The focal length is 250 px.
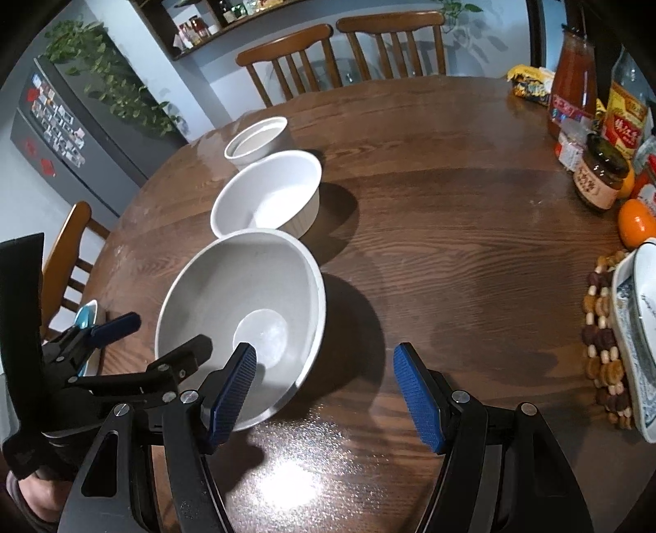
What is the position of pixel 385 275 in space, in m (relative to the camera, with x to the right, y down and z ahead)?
(0.046, -0.004, 0.190)

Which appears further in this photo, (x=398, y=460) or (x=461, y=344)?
(x=461, y=344)

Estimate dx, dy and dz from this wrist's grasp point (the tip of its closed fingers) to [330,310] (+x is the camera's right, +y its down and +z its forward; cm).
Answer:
(0.3, -1.4, 6.2)

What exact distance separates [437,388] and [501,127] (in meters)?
0.344

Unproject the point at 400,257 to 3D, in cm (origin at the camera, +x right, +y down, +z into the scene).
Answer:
(6.0, -1.8, 19.3)

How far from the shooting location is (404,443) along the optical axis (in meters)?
0.131

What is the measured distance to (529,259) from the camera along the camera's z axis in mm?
154

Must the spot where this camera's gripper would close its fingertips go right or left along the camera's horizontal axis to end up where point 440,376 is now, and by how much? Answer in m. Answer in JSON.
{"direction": "right", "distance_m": 0.044}

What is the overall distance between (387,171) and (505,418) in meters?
0.243

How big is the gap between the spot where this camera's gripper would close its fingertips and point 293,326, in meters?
0.058

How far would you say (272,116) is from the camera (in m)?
0.420

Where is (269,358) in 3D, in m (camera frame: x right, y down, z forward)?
(-0.042, 0.059, 0.181)

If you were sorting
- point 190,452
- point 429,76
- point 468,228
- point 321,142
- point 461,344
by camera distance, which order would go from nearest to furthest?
point 190,452 → point 461,344 → point 468,228 → point 321,142 → point 429,76

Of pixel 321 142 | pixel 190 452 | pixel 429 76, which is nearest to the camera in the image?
pixel 190 452

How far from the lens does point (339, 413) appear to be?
0.153 meters

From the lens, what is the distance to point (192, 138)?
115.2 centimetres

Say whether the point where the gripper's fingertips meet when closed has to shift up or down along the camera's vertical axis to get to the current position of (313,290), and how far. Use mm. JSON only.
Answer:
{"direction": "up", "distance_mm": 31}

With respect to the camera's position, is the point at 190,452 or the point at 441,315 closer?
the point at 190,452

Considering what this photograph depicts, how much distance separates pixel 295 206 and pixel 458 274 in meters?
0.169

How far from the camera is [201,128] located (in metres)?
1.101

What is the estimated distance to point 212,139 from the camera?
0.475 metres

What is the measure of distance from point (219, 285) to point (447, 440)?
0.625 feet

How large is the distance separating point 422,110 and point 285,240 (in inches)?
11.92

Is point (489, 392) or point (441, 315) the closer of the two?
point (489, 392)

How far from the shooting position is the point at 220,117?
1.130m

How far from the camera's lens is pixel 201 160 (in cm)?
42.8

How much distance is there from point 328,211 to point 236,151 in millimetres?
148
